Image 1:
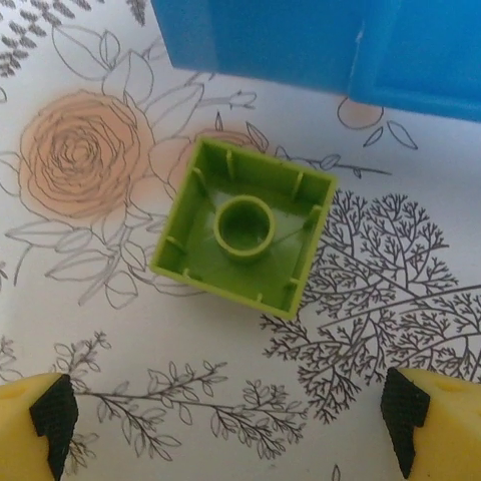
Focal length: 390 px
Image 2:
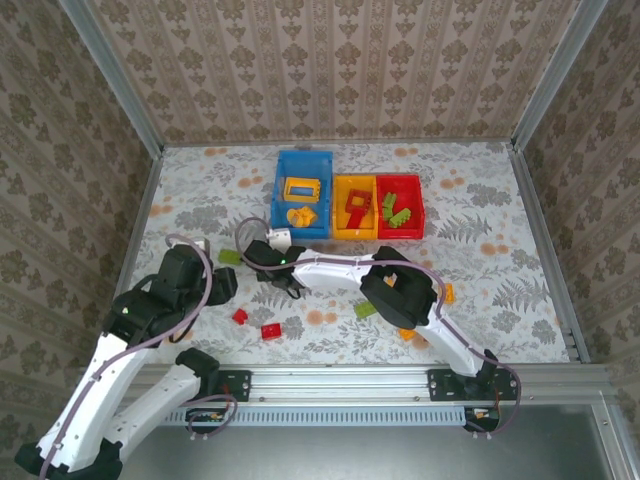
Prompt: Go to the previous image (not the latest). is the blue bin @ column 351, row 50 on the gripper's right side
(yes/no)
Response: yes

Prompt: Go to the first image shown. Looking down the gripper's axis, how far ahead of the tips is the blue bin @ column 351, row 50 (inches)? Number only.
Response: 0.3

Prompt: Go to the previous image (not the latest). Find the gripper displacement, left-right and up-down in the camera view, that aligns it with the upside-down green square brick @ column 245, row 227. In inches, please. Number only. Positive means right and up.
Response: (0.2, 1.3)

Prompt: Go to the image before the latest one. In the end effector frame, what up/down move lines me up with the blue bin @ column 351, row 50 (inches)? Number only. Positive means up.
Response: 2.9

